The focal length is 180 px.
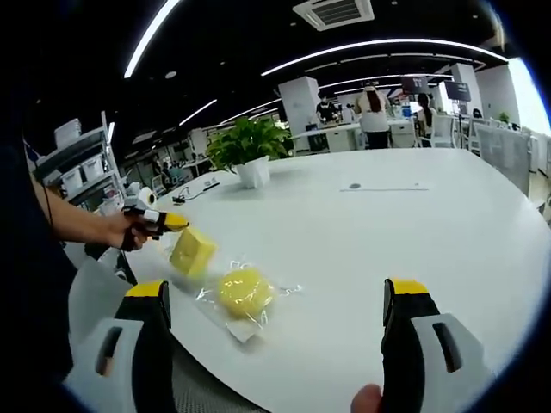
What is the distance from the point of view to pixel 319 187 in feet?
2.07

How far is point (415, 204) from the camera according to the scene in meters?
0.36

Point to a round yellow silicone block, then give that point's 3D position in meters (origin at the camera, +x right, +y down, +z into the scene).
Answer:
(244, 290), at (-0.047, 0.125, 0.236)

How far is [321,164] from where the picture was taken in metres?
0.89

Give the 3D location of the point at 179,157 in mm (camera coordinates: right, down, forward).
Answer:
(-3420, -1624, 5571)

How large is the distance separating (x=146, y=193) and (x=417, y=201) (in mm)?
674

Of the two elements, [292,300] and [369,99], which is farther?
[369,99]

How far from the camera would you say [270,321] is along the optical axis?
220mm

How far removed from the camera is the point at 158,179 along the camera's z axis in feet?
15.32

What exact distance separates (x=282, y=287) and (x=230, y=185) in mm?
817

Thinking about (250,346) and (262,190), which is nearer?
(250,346)

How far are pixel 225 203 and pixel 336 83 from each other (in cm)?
655.1

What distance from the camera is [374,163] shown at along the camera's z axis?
2.354 feet

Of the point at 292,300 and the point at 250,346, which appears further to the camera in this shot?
the point at 292,300

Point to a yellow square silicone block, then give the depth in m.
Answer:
(191, 249), 0.310 m

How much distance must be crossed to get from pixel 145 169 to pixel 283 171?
233.83 inches

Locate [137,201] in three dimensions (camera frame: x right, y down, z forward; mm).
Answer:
(-313, -3, 318)

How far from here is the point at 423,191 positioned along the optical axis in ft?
1.30

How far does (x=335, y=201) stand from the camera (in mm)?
496
